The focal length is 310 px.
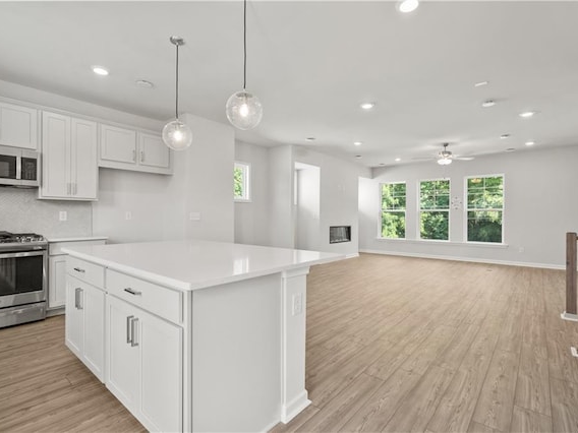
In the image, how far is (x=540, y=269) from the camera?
6574 millimetres

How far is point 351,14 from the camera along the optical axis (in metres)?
2.28

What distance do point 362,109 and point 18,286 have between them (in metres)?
4.65

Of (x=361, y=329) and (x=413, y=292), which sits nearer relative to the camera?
(x=361, y=329)

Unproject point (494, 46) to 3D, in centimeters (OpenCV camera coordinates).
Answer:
(181, -150, 264)

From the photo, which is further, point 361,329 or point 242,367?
point 361,329

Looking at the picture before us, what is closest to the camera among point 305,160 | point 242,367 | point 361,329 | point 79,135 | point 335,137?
point 242,367

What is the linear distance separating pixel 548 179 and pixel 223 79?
738cm

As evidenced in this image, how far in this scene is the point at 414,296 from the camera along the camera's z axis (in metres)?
4.45

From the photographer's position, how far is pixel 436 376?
225 centimetres

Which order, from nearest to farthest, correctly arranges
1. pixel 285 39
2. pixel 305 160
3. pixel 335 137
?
1. pixel 285 39
2. pixel 335 137
3. pixel 305 160

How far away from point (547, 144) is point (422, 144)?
8.78 ft

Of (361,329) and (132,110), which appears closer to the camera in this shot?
(361,329)

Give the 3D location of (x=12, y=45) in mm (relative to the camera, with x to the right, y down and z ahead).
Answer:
(-2468, -1536, 2802)

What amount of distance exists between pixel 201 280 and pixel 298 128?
447 cm

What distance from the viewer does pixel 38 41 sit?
2732 mm

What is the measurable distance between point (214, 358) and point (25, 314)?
320 centimetres

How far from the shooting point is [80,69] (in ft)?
10.6

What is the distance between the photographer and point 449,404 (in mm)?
1918

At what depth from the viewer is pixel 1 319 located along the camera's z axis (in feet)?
10.7

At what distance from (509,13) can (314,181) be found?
5.56 metres

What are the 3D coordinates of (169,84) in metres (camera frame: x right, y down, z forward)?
(-1.38, -1.52, 3.57)

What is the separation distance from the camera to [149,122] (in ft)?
15.9
